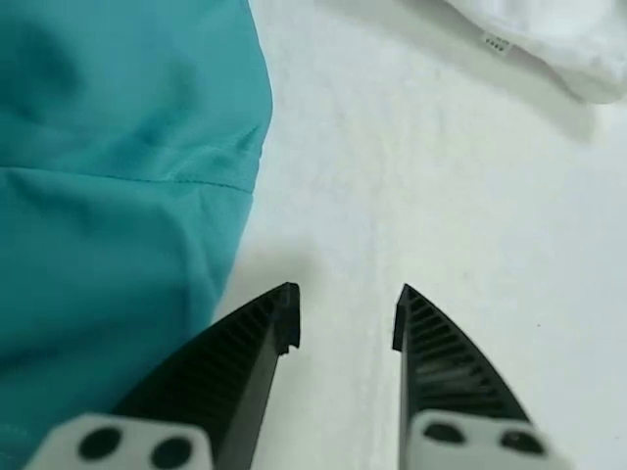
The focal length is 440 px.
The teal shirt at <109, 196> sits 13.6 centimeters from the camera.
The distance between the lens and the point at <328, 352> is 15.1 centimeters.
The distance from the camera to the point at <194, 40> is 14.4 centimeters.
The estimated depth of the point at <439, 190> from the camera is 17.5 centimeters.
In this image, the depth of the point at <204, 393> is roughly 8.8 centimeters.
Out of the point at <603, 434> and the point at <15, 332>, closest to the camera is the point at <15, 332>.
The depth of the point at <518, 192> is 18.7 centimeters.
